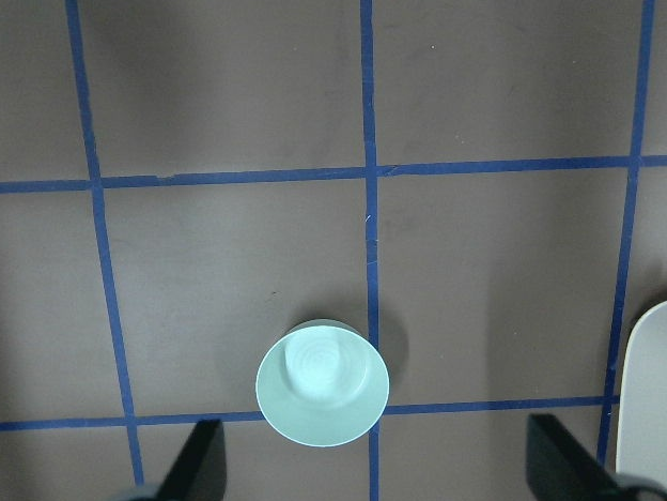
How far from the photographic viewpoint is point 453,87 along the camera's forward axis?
1.391 ft

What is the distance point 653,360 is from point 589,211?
16.5cm

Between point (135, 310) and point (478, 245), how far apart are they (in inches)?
12.87

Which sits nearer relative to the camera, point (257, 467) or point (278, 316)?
point (278, 316)

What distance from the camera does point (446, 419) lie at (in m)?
0.503

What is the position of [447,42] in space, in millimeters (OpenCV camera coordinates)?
(95, -174, 415)

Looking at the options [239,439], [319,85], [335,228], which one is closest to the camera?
[319,85]

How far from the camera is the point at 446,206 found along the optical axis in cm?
44.9

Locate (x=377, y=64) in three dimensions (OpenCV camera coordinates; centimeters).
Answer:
(3.7, -15.7, 41.9)

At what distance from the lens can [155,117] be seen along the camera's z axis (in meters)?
0.427

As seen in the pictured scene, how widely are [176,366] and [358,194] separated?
0.796ft

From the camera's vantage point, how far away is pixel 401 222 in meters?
0.453

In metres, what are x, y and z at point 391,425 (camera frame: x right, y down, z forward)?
(0.059, 0.177, 0.504)

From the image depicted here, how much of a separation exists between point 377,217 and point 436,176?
0.064 m

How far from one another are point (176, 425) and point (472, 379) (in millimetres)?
300

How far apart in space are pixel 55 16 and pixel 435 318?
1.383 ft

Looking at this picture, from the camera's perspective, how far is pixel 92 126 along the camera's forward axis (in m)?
0.429

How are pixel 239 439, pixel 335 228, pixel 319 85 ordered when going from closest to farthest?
pixel 319 85, pixel 335 228, pixel 239 439

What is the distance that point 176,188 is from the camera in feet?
1.452

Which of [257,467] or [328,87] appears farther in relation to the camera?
[257,467]

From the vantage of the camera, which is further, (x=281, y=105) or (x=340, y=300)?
(x=340, y=300)

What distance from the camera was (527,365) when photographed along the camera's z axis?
1.607 feet

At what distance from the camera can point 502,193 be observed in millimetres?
447
